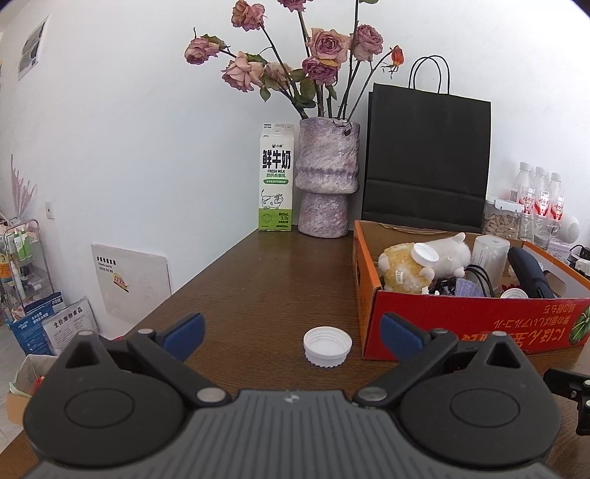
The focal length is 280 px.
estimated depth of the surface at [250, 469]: 0.04m
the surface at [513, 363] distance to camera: 0.06m
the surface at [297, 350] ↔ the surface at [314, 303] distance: 0.09m
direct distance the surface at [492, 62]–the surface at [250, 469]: 0.82m
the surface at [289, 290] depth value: 0.35m
